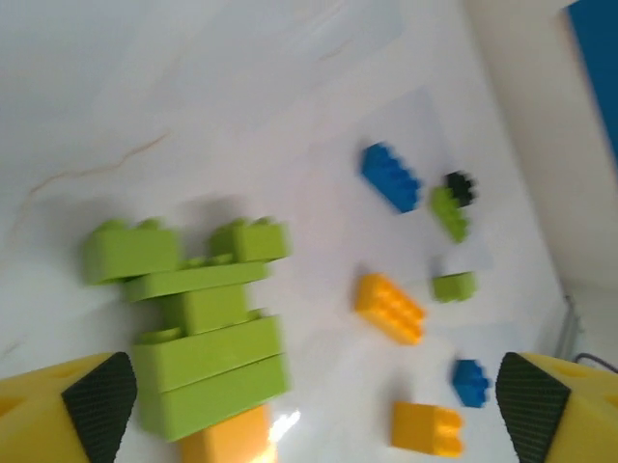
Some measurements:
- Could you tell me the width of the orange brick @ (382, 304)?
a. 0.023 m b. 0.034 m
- b. 0.034 m
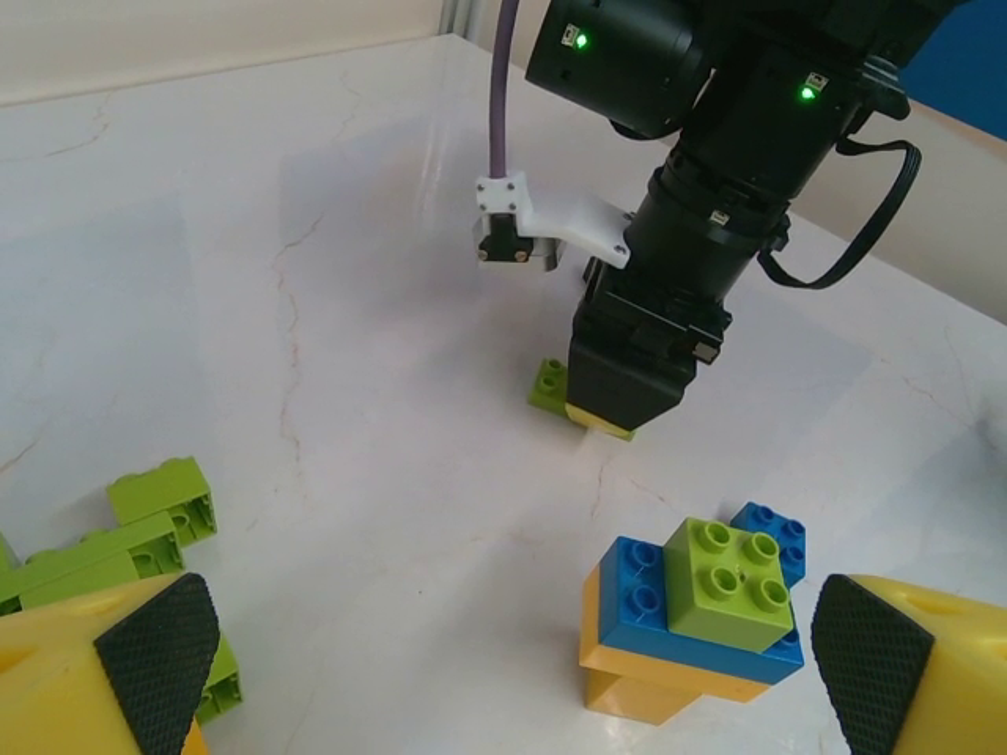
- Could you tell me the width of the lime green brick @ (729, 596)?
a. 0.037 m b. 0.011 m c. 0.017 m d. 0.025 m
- a. 0.037 m
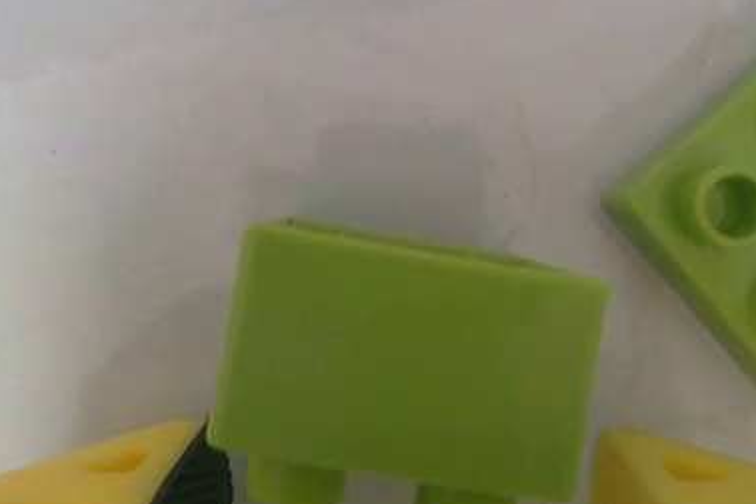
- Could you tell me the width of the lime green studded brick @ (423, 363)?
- 0.020 m.
